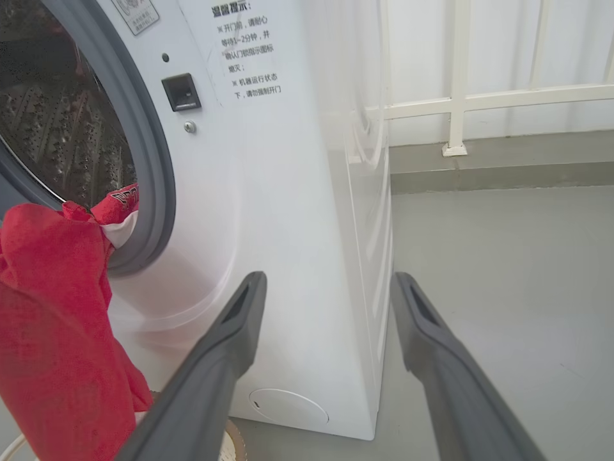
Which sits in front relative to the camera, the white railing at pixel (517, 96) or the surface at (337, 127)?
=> surface at (337, 127)
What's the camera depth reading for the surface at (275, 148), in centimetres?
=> 20.2
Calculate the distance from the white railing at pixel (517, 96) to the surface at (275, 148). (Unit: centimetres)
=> 102.2
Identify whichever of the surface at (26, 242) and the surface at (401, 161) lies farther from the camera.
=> surface at (401, 161)
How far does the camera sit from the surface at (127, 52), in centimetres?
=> 21.5
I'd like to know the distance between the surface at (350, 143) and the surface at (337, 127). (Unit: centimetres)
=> 4.0
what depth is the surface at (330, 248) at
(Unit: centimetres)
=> 23.3
